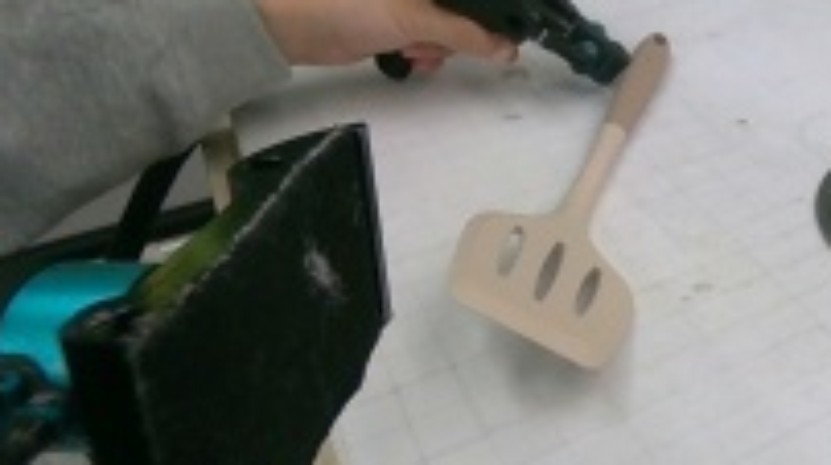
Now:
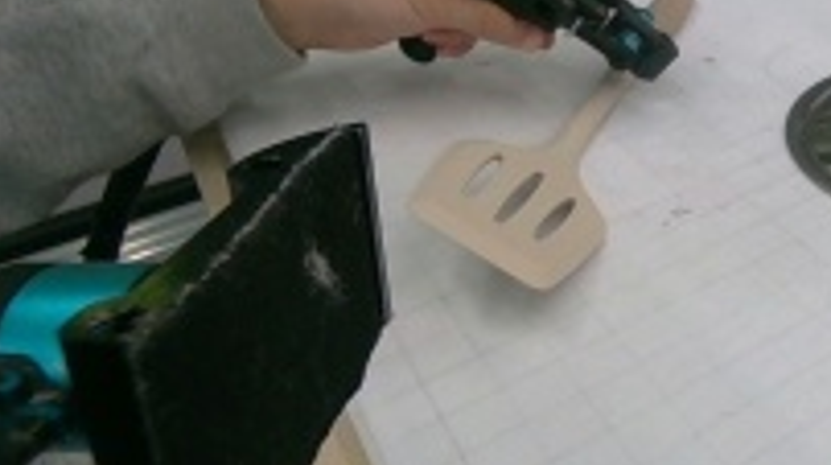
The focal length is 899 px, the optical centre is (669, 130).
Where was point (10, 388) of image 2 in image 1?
on the gripper
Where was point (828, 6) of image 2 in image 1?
out of view
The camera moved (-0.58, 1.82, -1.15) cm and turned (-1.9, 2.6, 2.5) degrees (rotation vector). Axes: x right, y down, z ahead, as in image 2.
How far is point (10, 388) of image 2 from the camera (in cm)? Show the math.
Match in image 1: it moves with the camera, so can't triangulate
Estimated depth ≈ 6.3 cm
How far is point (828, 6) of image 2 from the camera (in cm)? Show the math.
Match in image 1: out of view, so can't triangulate
Estimated depth ≈ 59.2 cm
